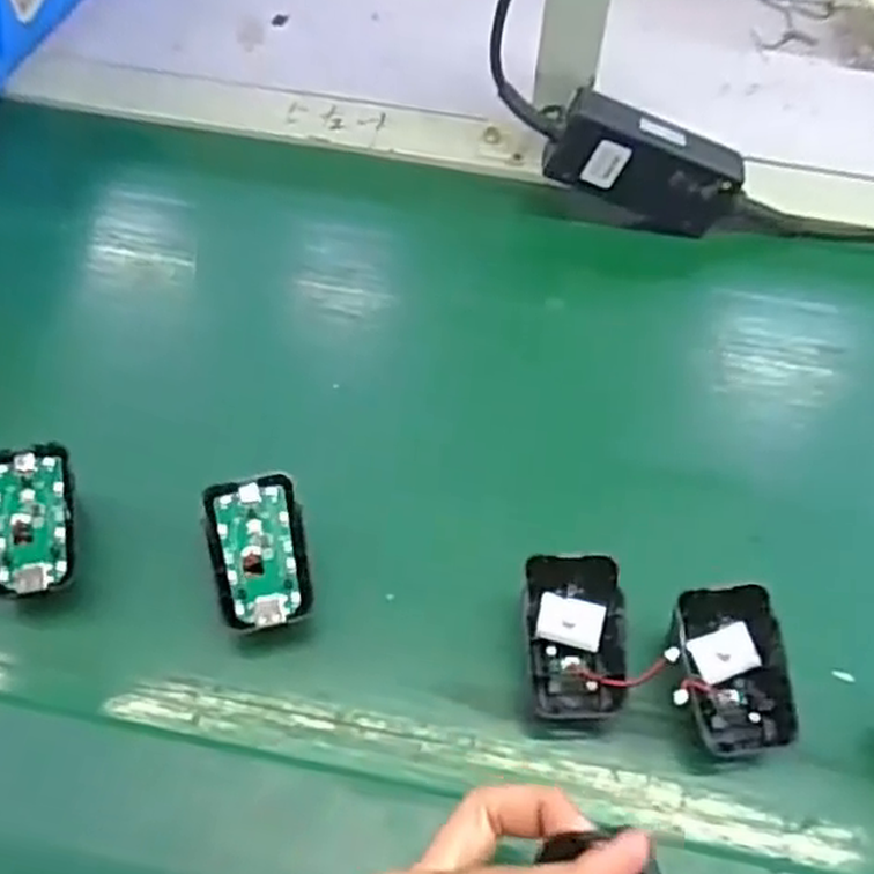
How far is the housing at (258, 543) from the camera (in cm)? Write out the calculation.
Opposite edges: (244, 480), (272, 628)
True span ≈ 6.8 cm
Apparent span = sqrt((272 - 244)^2 + (628 - 480)^2) = 151 px
Focal length ≈ 910 px
Distance from the camera = focal length * true span / apparent span = 910 * 6.8 / 151 = 41.0 cm
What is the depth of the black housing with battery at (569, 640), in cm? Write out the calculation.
Opposite edges: (573, 556), (572, 722)
True span ≈ 7.4 cm
Apparent span = sqrt((573 - 572)^2 + (722 - 556)^2) = 166 px
Distance from the camera = focal length * true span / apparent span = 910 * 7.4 / 166 = 40.6 cm
